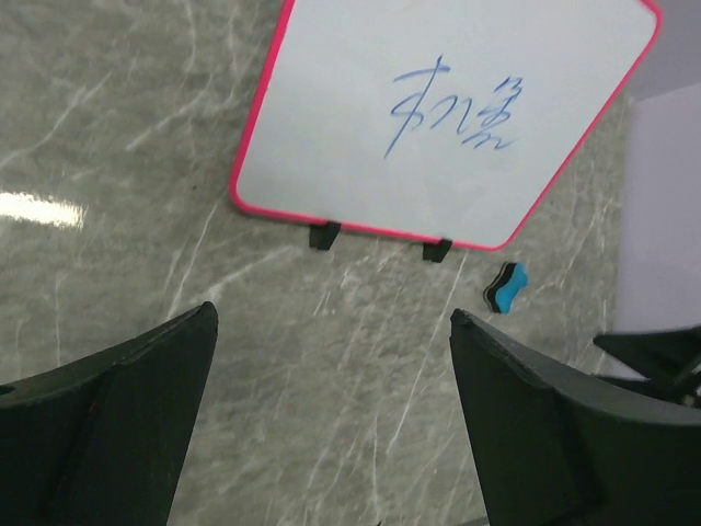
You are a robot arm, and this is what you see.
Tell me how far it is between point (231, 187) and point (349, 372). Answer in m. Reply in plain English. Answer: They're about 0.220 metres apart.
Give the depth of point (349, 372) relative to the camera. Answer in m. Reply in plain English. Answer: Roughly 0.441 metres from the viewpoint.
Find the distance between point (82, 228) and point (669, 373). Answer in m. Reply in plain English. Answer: It comes to 0.502 metres.
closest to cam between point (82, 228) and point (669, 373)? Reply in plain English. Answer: It's point (82, 228).
